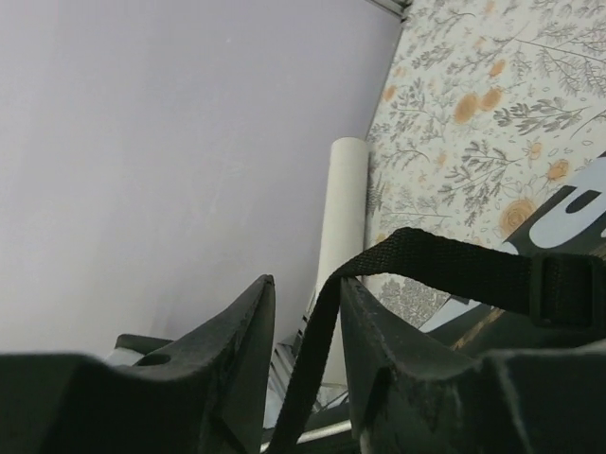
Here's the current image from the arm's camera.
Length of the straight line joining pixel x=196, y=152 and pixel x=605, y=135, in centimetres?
Approximately 60.7 cm.
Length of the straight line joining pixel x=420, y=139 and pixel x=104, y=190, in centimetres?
Approximately 52.7 cm.
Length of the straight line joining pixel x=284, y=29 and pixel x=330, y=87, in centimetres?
Approximately 13.5 cm.
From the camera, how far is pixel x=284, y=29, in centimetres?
I'd say 75.4 cm.
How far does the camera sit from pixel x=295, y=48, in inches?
Depth: 30.2 in.
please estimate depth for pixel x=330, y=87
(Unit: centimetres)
80.0 cm.
